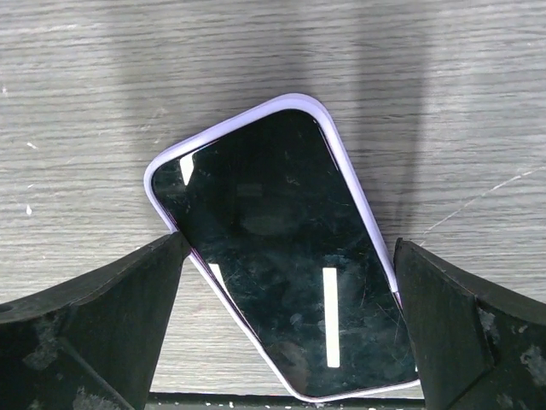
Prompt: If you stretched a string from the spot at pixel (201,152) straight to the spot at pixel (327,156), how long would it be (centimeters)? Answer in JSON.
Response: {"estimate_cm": 4.5}

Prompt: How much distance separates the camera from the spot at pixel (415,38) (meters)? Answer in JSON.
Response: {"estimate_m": 0.117}

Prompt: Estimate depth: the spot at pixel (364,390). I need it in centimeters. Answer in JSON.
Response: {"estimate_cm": 19.0}

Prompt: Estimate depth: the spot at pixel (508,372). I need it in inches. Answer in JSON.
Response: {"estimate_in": 2.7}

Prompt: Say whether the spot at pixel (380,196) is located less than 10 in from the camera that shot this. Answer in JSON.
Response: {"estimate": true}

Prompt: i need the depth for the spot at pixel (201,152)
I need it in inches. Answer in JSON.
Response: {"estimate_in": 5.2}

